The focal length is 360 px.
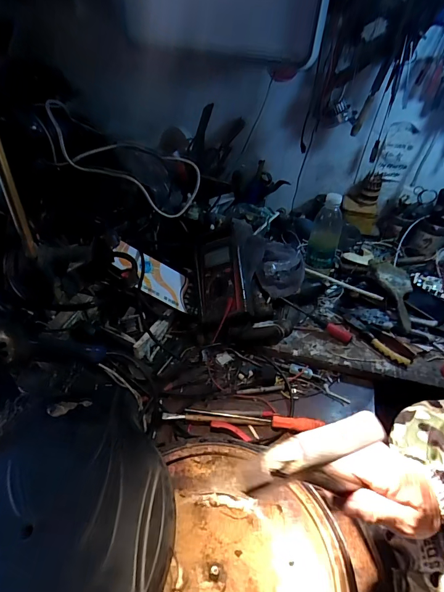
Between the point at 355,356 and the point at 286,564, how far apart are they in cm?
41.0

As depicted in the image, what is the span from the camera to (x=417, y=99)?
33.73 inches

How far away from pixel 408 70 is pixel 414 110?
0.325 feet

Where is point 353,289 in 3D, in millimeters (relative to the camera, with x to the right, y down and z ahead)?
(281, -14, 779)

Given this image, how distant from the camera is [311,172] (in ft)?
3.243

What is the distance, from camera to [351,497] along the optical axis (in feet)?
0.973

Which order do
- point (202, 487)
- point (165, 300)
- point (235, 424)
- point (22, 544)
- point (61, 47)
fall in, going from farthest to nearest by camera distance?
point (61, 47) → point (165, 300) → point (235, 424) → point (202, 487) → point (22, 544)

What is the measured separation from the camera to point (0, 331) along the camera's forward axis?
41.8cm

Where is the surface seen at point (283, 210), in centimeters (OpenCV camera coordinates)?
(18.6, -25.9, 109.9)

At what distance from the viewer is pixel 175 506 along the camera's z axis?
430mm

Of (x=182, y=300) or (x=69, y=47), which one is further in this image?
(x=69, y=47)

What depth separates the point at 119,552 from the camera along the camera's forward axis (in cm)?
37.5

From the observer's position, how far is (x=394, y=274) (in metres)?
0.823

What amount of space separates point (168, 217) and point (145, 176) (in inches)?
4.81

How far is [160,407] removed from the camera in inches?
24.13

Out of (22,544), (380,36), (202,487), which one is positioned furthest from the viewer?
(380,36)

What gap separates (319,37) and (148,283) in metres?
0.598

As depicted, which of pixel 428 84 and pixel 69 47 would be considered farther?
pixel 69 47

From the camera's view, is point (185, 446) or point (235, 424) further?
point (235, 424)

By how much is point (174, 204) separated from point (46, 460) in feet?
2.116

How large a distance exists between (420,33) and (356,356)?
0.692 m

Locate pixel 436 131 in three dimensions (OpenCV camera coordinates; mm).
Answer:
(522, -400, 884)

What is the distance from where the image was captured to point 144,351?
0.699m
